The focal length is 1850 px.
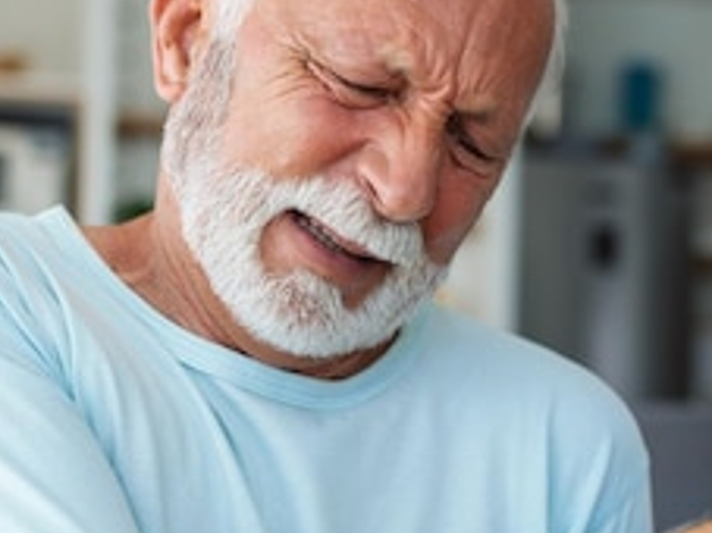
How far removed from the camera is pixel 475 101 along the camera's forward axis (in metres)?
1.08

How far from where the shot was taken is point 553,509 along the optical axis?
1.17m

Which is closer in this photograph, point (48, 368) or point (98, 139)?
point (48, 368)

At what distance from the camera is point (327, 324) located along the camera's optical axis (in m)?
1.09

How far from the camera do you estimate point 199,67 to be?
1141 mm

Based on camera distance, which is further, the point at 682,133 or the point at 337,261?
the point at 682,133

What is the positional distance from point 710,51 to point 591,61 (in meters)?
0.50

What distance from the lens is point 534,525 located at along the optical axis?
114cm

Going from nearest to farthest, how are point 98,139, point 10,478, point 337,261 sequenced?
point 10,478, point 337,261, point 98,139

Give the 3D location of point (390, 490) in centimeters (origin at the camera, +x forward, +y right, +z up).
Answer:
(111, 2, -14)

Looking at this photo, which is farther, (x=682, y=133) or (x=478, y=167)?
(x=682, y=133)

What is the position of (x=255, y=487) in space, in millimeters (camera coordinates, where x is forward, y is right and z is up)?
(1074, -59, -129)

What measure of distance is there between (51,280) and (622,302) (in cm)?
540

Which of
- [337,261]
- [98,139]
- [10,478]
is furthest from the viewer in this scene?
[98,139]

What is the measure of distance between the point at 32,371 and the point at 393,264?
0.23m

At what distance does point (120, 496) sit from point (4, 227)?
240 mm

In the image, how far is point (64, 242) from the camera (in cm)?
113

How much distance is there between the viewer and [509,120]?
1.12 m

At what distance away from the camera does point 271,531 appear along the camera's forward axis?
1.06m

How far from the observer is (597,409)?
1.20 metres

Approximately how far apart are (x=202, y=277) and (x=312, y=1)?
0.61ft

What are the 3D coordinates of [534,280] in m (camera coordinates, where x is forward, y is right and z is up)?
(6.34, 0.61, -0.05)

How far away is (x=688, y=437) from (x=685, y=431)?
0.01 metres
